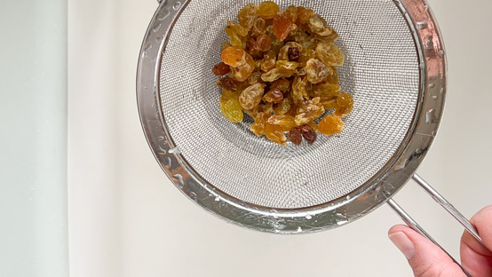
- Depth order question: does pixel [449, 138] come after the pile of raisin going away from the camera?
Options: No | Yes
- Yes
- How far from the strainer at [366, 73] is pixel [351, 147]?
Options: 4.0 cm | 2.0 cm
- 4.0 cm
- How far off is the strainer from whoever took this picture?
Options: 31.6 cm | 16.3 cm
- 31.6 cm
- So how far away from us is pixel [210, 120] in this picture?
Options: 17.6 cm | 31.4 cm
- 31.4 cm
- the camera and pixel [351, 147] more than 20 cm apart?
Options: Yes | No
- Yes
